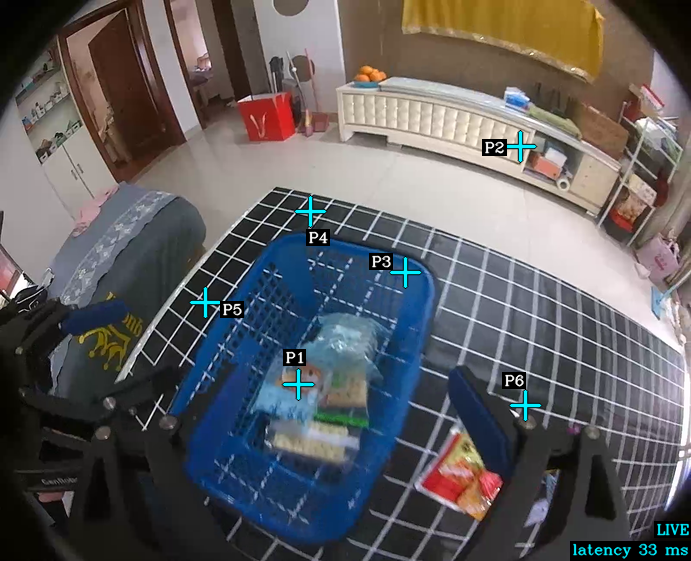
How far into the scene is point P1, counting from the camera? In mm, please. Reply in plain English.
It's roughly 269 mm from the lens.
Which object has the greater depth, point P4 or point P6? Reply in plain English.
That's point P4.
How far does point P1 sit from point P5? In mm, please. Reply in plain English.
Close to 236 mm.
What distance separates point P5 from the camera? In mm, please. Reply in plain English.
The depth is 394 mm.
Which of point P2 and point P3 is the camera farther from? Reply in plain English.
Point P2 is deeper.
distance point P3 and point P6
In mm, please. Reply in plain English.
Somewhere around 245 mm.
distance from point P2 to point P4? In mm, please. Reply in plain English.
Around 1298 mm.
